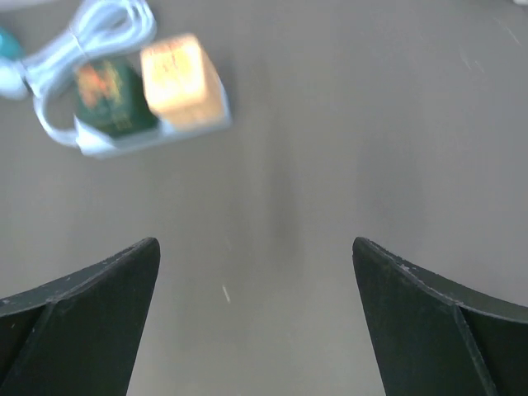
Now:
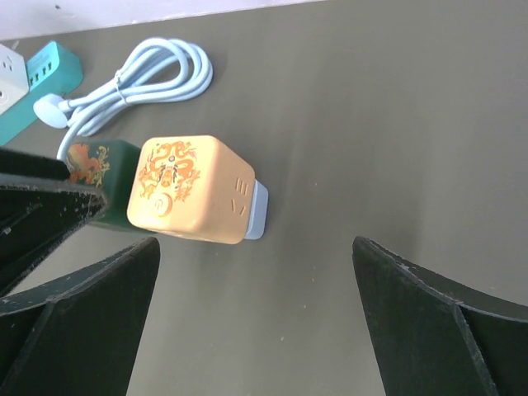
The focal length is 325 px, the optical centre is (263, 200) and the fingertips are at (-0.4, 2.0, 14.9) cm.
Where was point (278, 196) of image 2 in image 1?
[233, 93]
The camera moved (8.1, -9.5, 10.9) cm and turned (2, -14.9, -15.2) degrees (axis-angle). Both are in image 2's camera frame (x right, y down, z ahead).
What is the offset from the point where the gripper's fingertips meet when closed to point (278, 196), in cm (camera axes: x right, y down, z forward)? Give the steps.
Same point in image 1: (233, 93)
Lens distortion: small
Corrected for the turn = (233, 93) rotated by (-2, 14.9, 15.2) degrees = (345, 110)
Shift in y = 110 - 196 = -86 px
Pixels from centre = 110 - 200 = -90 px
Depth = (focal length × move down - pixels from centre × move ahead) / shift = (325 × (-9.5) - (-90) × 10.9) / (-86) = (-3087.5 - (-981)) / (-86) = -2106.5 / (-86) = 24.5 cm
Right of the camera = (x - centre x) × depth / focal length = (278 - 263) × 24.5 / 325 = 1.1 cm
Down from the camera = (y - centre y) × depth / focal length = (196 - 200) × 24.5 / 325 = -0.3 cm
From the fingertips = (right, down, depth) - fingertips = (1.1, -0.3, 24.5) - (-0.4, 2.0, 14.9) = (1.5, -2.3, 9.6) cm
Is that point where the fingertips would close? no
